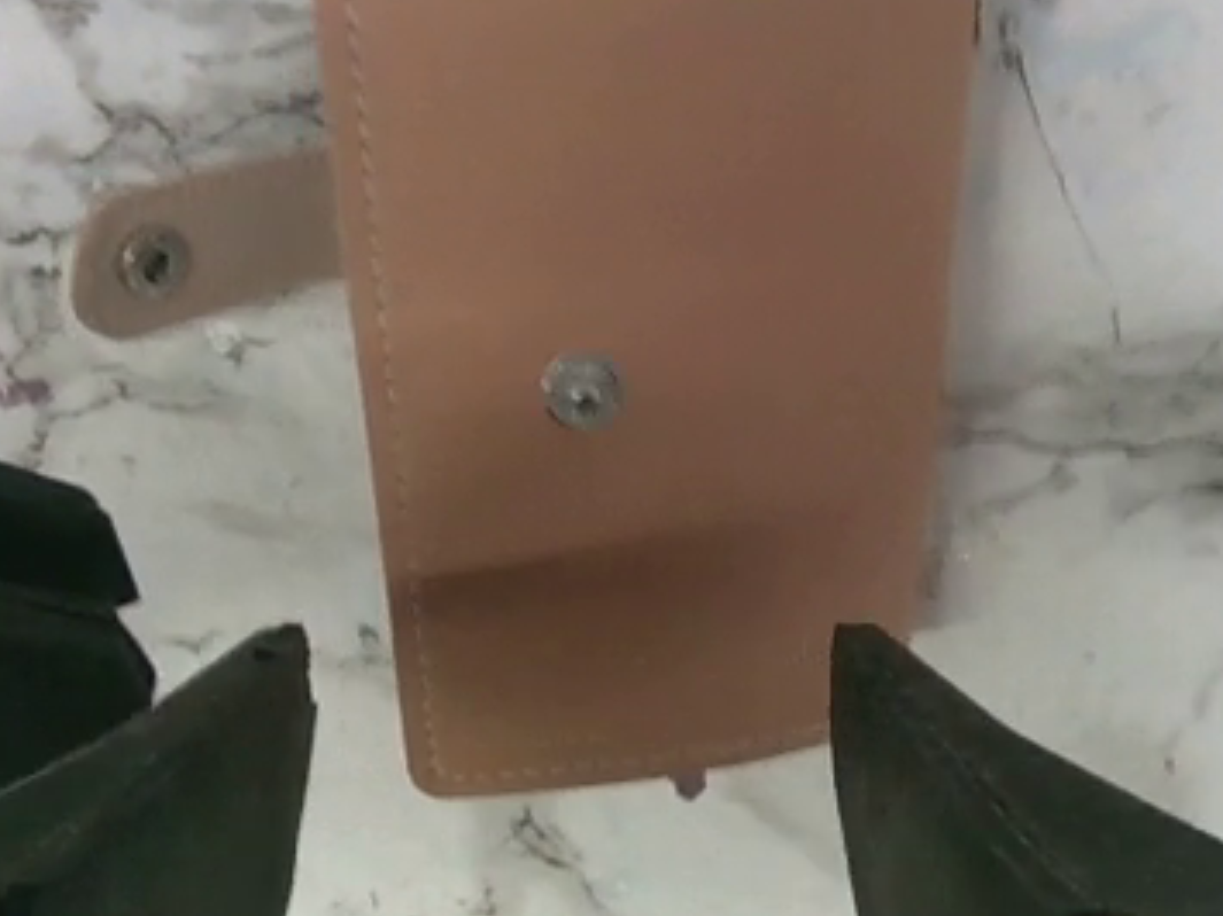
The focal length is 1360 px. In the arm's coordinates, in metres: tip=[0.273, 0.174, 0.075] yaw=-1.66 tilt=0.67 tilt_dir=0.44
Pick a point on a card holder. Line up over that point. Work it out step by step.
Card holder: pixel (649, 108)
Where the gripper would land: (626, 604)
Error right in the picture: about 0.004 m
Error up in the picture: about 0.058 m
Picture right, in the arm's axes = (cos(yaw), sin(yaw)) = (cos(-1.66), sin(-1.66)) = (-0.089, -0.996)
Picture up, in the arm's axes = (-sin(yaw), cos(yaw)) = (0.996, -0.089)
Move = error right * picture right + error up * picture up = 0.004 * (-0.089, -0.996) + 0.058 * (0.996, -0.089) = (0.057, -0.009) m
New position = tip + move = (0.273, 0.174) + (0.057, -0.009) = (0.330, 0.165) m
Distance to move = sqrt(0.057^2 + (-0.009)^2) = 0.058 m
Lined up before moving (within 0.02 m)? 0.058 >= 0.02, so no
